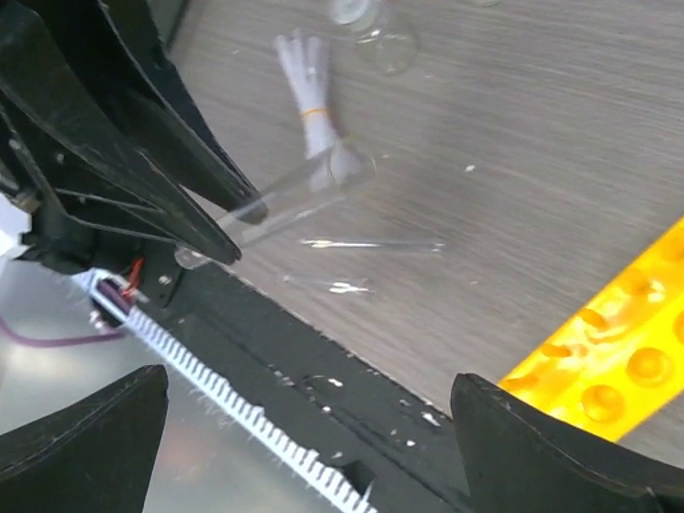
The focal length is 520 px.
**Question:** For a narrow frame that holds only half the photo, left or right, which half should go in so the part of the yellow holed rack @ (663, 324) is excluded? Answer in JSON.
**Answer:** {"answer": "left"}

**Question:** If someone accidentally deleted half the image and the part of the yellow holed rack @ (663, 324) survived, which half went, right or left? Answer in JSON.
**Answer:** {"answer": "left"}

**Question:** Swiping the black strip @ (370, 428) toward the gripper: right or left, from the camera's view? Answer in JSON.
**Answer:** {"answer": "left"}

